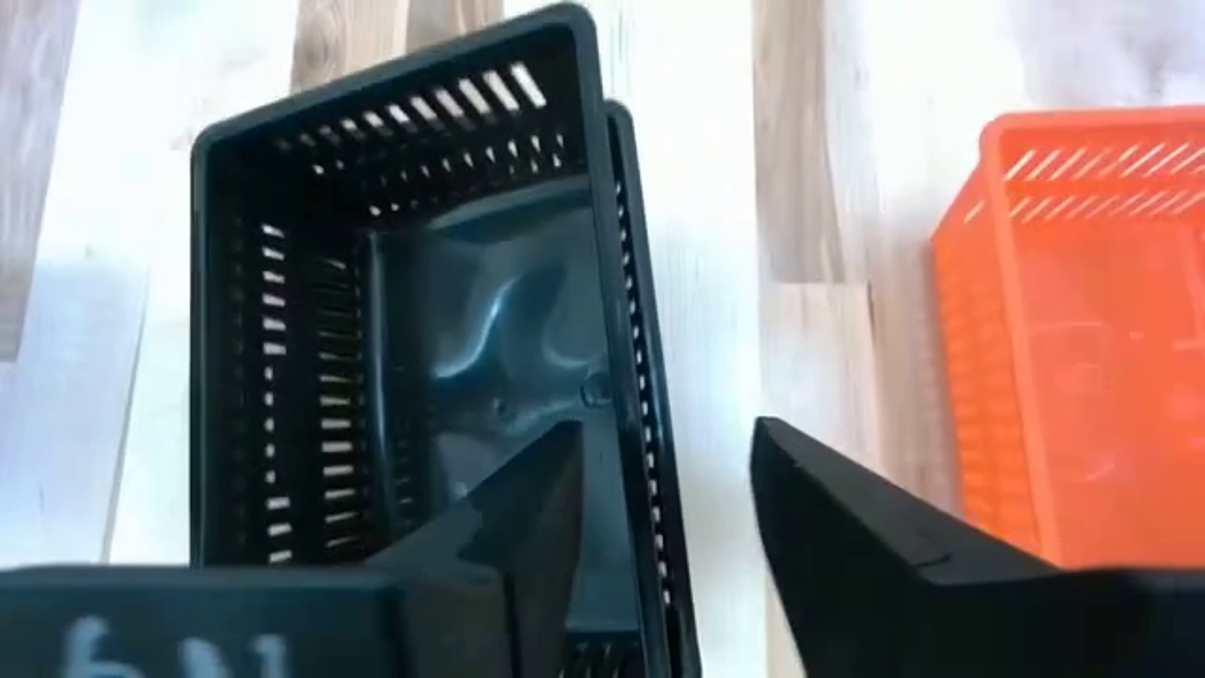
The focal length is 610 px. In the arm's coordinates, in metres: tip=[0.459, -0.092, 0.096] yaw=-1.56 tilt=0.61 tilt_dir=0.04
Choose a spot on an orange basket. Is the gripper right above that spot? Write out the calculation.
Orange basket: pixel (1068, 238)
Going straight down, the gripper lands at: (642, 470)
Error right in the image: about 0.150 m
Error up in the image: about 0.079 m
Image right, in the arm's axes = (cos(yaw), sin(yaw)) = (cos(-1.56), sin(-1.56)) = (0.011, -1.000)
Image up, in the arm's axes = (-sin(yaw), cos(yaw)) = (1.000, 0.011)
Move = error right * image right + error up * image up = 0.150 * (0.011, -1.000) + 0.079 * (1.000, 0.011) = (0.081, -0.149) m
Target = tip + move = (0.459, -0.092) + (0.081, -0.149) = (0.540, -0.241) m
Length of the move = sqrt(0.081^2 + (-0.149)^2) = 0.170 m
Lined up (within 0.02 m)? 0.170 >= 0.02, so no
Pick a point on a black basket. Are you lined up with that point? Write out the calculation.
Black basket: pixel (424, 309)
Going straight down, the gripper lands at: (642, 470)
Error right in the image: about -0.073 m
Error up in the image: about 0.052 m
Image right, in the arm's axes = (cos(yaw), sin(yaw)) = (cos(-1.56), sin(-1.56)) = (0.011, -1.000)
Image up, in the arm's axes = (-sin(yaw), cos(yaw)) = (1.000, 0.011)
Move = error right * image right + error up * image up = -0.073 * (0.011, -1.000) + 0.052 * (1.000, 0.011) = (0.051, 0.074) m
Target = tip + move = (0.459, -0.092) + (0.051, 0.074) = (0.510, -0.018) m
Length of the move = sqrt(0.051^2 + 0.074^2) = 0.090 m
Lined up (within 0.02 m)? 0.090 >= 0.02, so no
